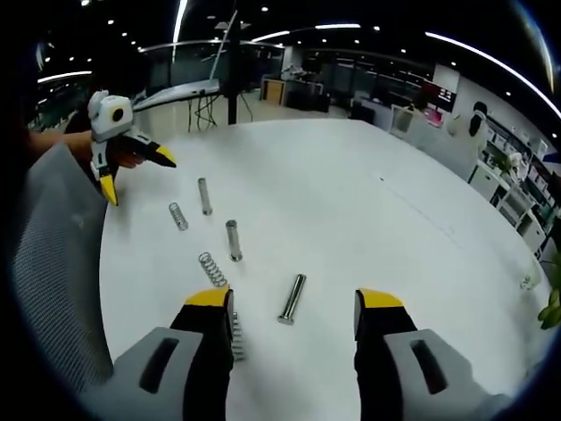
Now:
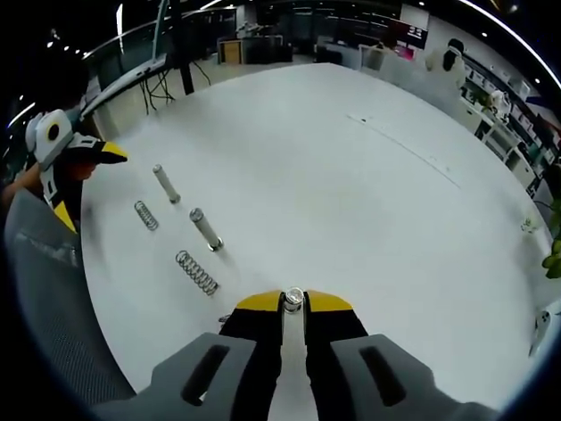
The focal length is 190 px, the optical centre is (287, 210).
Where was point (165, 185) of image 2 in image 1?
[203, 197]
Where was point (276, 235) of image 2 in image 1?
[289, 261]
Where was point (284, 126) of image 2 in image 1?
[313, 173]
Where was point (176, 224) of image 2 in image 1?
[204, 232]
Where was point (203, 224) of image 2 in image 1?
[234, 232]
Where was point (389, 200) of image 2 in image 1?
[392, 250]
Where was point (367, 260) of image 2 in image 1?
hidden
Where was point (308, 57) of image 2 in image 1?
[343, 110]
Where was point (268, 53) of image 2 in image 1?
[307, 99]
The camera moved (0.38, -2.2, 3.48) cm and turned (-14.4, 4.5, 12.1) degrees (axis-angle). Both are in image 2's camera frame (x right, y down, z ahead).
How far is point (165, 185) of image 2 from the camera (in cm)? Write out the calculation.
In image 1: (203, 197)
Lens distortion: too large to triangulate
Depth by eye ≈ 19.2 cm
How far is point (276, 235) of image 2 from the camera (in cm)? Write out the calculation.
In image 1: (289, 261)
Lens distortion: small
Without the rotation = (289, 261) rotated by (14.4, -4.5, -12.1) degrees = (280, 212)
Shift in y = 212 − 235 = -23 px
Pixels from centre = 212 − 210 = 2 px
Depth = (focal length × move down − pixels from centre × move ahead) ÷ shift = (190 × (-2.2) − 2 × 3.48) ÷ (-23) = (-418 − 6.96) ÷ (-23) = -424.96 ÷ (-23) = 18.5 cm
